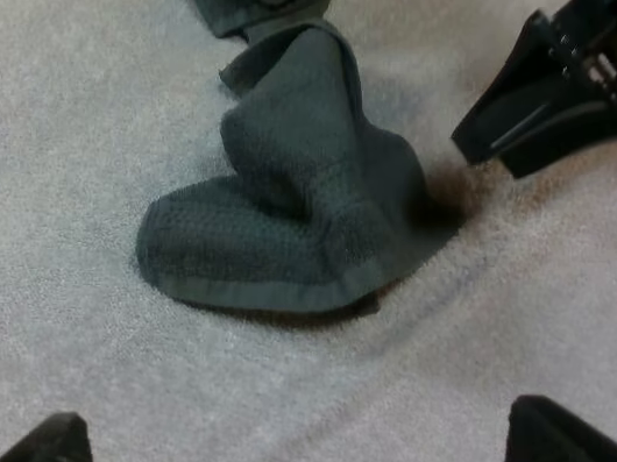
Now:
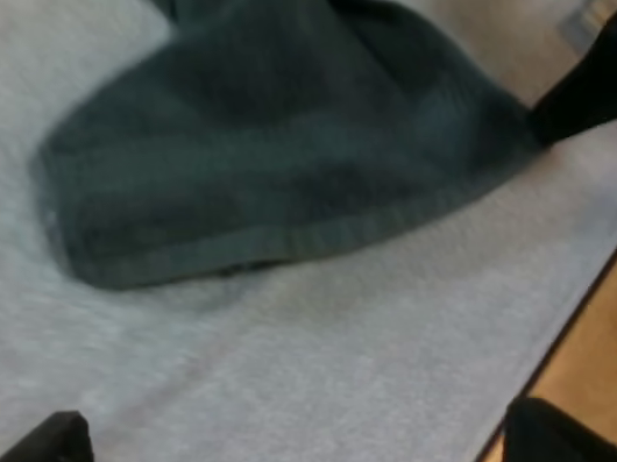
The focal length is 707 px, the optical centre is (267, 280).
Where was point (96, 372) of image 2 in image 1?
[265, 407]
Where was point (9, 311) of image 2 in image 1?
[201, 360]
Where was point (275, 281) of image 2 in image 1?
[416, 336]
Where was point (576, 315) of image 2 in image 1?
out of view
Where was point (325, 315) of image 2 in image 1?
[464, 366]
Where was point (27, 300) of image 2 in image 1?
[213, 352]
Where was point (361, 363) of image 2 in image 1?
[501, 408]
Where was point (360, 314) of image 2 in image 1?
[498, 365]
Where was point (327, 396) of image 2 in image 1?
[469, 435]
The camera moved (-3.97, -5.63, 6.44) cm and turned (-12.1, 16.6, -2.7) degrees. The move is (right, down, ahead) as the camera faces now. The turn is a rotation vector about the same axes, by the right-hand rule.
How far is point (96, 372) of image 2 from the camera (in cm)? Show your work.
Same point in image 1: (265, 407)
Lens distortion: small
With the camera's turn undone = (265, 407) rotated by (12.1, -16.6, 2.7) degrees = (52, 252)
Disparity in y = 252 - 372 = -120 px
Pixels from centre = 252 - 280 = -28 px
Depth = (focal length * move down - pixels from centre * move ahead) / disparity = (707 * (-5.63) - (-28) * 6.44) / (-120) = (-3980.41 - (-180.32)) / (-120) = -3800.09 / (-120) = 31.7 cm
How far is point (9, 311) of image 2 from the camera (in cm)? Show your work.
Same point in image 1: (201, 360)
Lens distortion: small
With the camera's turn undone = (201, 360) rotated by (12.1, -16.6, 2.7) degrees = (-19, 201)
Disparity in y = 201 - 311 = -110 px
Pixels from centre = 201 - 280 = -79 px
Depth = (focal length * move down - pixels from centre * move ahead) / disparity = (707 * (-5.63) - (-79) * 6.44) / (-110) = (-3980.41 - (-508.76)) / (-110) = -3471.65 / (-110) = 31.6 cm
